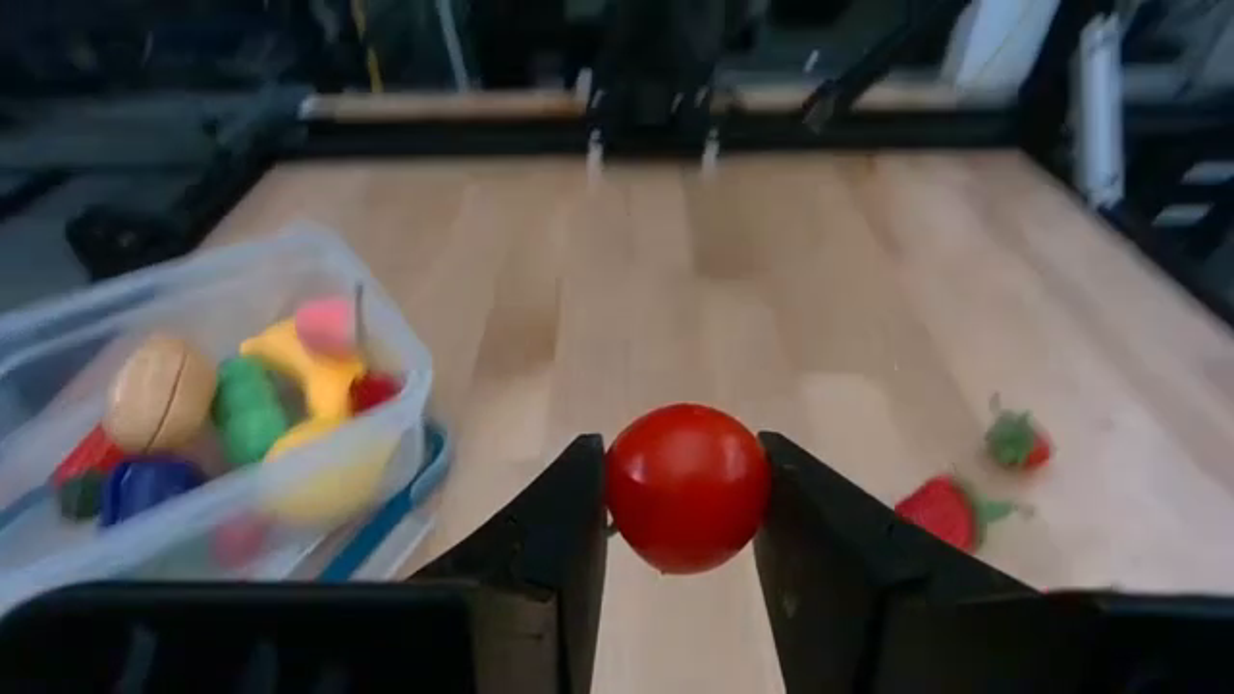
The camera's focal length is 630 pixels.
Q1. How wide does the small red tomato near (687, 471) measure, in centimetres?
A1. approximately 2.3 centimetres

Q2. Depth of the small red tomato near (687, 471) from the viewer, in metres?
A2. approximately 0.082 metres

